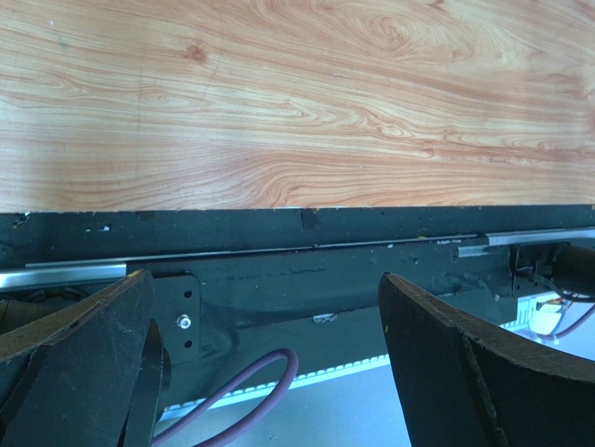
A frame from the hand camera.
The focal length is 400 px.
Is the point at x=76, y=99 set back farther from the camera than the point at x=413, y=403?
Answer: Yes.
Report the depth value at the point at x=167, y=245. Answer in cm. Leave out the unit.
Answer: 31.2
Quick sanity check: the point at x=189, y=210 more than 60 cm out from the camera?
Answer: No.
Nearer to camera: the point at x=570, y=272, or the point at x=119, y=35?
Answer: point at x=119, y=35
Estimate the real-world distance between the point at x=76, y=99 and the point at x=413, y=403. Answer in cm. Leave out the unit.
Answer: 26.3
